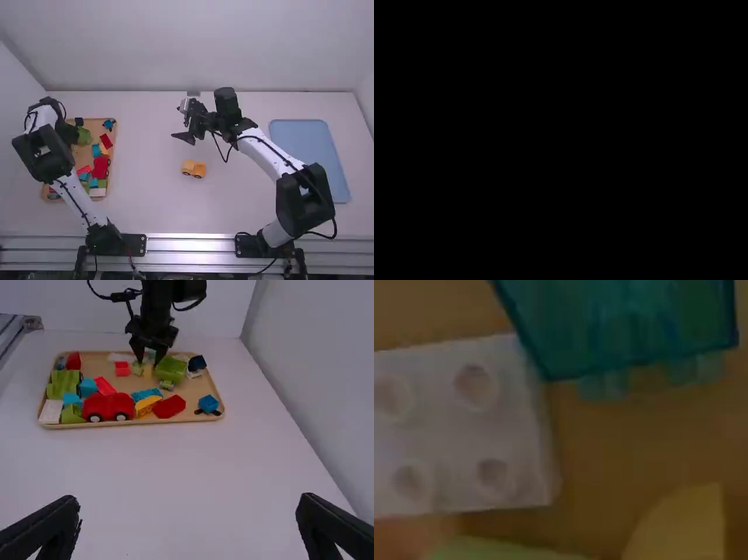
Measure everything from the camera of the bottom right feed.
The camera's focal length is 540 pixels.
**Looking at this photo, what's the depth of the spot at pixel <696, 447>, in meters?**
0.103 meters.

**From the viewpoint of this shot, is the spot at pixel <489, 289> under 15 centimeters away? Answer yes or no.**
Yes.

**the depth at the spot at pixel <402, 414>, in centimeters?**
11.1 centimeters.

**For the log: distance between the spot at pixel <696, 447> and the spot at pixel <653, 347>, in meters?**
0.027 meters.

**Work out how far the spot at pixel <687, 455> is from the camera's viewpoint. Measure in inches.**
4.1 inches.

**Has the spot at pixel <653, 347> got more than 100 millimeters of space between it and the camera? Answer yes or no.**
No.

